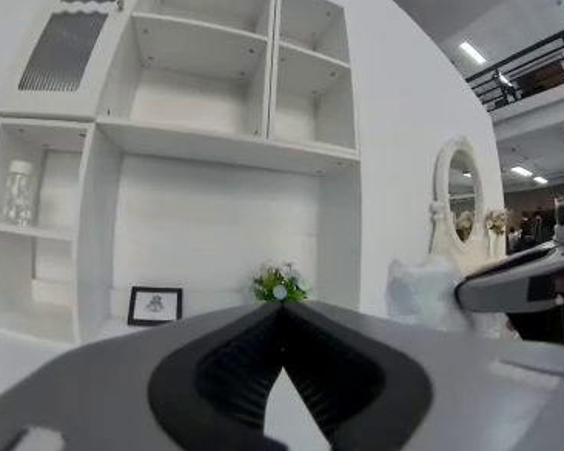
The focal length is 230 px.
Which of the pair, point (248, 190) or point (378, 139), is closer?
point (248, 190)

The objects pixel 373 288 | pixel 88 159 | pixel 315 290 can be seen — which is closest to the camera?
pixel 88 159

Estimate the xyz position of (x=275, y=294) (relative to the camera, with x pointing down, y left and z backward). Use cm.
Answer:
(17.7, 1.8, -59.0)

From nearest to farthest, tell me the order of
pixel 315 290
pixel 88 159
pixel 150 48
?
pixel 88 159, pixel 150 48, pixel 315 290

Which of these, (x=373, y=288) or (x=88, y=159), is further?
(x=373, y=288)

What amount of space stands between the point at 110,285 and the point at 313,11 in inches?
47.12

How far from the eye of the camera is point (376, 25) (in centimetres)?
103.8

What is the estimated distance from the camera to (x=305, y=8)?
65.1 cm

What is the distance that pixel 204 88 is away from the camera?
70.0cm

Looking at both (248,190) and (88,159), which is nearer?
(88,159)

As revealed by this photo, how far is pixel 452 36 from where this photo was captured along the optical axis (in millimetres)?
3512

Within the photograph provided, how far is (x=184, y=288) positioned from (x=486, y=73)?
19.805 ft

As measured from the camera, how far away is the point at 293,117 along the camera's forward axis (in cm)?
82.2

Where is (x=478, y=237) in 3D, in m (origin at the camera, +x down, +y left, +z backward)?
(0.124, -1.284, -1.269)

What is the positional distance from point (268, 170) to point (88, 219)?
0.563 metres

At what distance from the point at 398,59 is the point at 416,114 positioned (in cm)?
37.4

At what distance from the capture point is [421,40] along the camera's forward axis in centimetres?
122.4

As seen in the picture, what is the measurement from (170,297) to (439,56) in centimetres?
229.5

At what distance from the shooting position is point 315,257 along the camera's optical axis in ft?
2.847

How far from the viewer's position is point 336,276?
2.453 feet

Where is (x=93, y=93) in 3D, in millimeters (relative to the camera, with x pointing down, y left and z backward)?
(-274, 419, -373)

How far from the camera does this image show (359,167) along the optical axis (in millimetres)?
645

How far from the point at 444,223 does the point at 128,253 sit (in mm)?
1426
